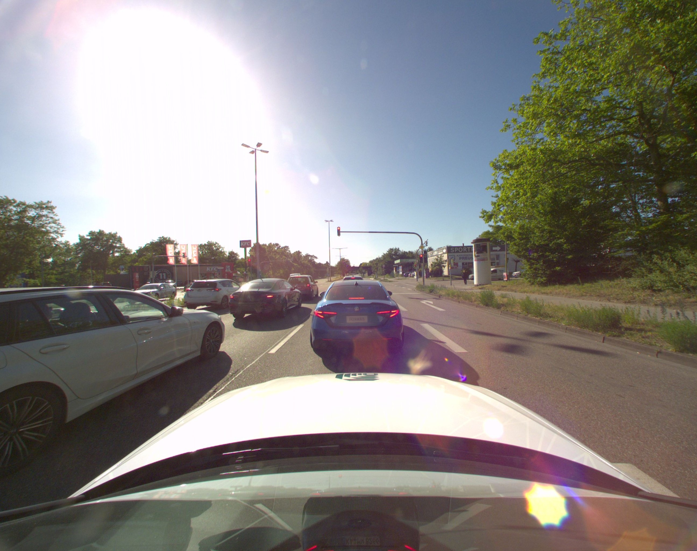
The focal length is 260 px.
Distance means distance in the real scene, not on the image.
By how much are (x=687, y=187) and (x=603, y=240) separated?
11.3 ft

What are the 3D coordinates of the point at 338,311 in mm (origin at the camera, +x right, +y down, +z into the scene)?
(-258, 672, 4682)

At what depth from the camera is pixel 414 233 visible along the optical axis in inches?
976

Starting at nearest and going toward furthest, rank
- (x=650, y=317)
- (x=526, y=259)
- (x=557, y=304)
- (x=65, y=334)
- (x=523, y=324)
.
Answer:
1. (x=65, y=334)
2. (x=650, y=317)
3. (x=523, y=324)
4. (x=557, y=304)
5. (x=526, y=259)

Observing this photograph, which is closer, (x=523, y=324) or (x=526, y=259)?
(x=523, y=324)

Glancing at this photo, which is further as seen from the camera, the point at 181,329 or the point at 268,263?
the point at 268,263

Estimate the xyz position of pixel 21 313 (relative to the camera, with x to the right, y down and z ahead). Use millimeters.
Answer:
(-2975, 353, 2337)

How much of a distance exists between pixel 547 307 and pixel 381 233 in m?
17.1

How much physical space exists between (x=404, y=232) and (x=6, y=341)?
79.9 ft

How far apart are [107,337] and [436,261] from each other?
2137 inches

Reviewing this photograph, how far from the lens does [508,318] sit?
8.92 m

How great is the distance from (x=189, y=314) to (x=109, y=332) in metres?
1.47

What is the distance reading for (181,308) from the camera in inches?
153

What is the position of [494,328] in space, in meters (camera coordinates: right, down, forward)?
(3.95, 1.50, 7.28)

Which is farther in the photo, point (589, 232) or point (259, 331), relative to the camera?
point (589, 232)

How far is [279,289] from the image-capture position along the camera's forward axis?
9.71 metres

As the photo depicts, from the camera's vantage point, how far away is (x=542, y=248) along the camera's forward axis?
573 inches

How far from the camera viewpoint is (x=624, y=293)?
940 cm

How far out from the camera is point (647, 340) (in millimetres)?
5144

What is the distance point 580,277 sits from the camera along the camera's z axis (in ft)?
40.6

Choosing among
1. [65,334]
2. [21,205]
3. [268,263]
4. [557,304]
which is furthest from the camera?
[268,263]

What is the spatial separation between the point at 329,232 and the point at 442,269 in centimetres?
2678

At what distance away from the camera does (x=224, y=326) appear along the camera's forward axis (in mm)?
5358
